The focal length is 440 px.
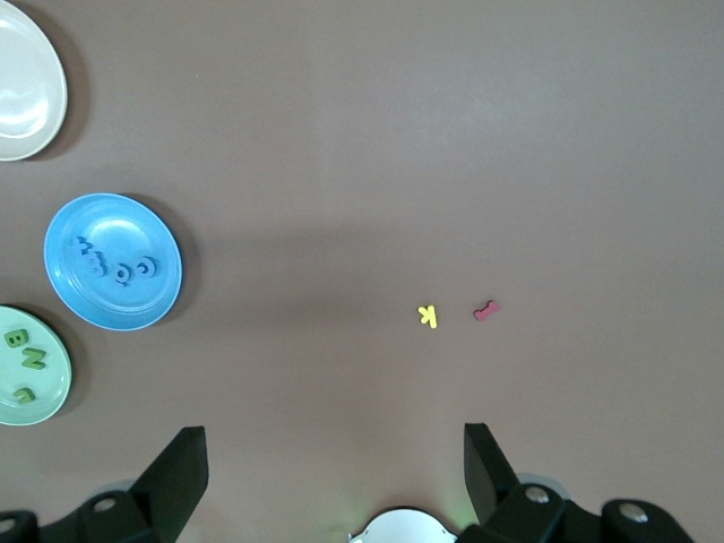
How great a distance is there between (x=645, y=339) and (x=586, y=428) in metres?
0.159

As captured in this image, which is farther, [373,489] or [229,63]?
[373,489]

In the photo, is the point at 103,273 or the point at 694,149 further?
the point at 103,273

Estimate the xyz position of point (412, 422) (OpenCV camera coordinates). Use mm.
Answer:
(74, 230, 675)

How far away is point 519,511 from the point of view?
3.86 inches

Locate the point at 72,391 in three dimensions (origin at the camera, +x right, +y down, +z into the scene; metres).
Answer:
(-0.470, 0.191, 0.699)

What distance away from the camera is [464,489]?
69.9cm

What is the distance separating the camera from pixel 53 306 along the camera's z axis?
0.661 meters

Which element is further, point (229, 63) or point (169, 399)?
point (169, 399)

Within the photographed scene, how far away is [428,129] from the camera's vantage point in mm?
566

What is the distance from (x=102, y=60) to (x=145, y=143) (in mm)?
114

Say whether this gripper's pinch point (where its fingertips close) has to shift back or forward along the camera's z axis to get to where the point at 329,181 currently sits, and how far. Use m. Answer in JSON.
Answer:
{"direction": "forward", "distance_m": 0.426}

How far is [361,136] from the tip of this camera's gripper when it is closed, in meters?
0.474

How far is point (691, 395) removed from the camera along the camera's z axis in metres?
0.636

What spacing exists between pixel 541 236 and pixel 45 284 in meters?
0.725

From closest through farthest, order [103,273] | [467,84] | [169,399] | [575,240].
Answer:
[467,84]
[575,240]
[103,273]
[169,399]

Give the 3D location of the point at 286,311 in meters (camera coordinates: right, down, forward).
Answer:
(-0.114, 0.056, 0.641)

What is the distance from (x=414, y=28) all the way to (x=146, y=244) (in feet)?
1.514

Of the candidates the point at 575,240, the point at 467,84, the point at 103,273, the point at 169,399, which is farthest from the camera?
the point at 169,399

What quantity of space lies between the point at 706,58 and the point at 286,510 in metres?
0.879

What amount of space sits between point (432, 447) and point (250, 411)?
0.956 ft

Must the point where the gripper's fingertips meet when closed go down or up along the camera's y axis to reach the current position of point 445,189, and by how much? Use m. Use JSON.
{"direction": "up", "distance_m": 0.171}

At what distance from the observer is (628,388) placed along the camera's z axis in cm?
63.9

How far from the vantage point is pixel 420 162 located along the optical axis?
577mm

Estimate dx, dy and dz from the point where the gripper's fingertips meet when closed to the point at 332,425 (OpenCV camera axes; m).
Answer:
(-0.040, 0.179, 0.521)

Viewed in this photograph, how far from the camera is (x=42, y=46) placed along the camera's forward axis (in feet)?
1.837

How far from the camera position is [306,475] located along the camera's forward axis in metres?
0.711
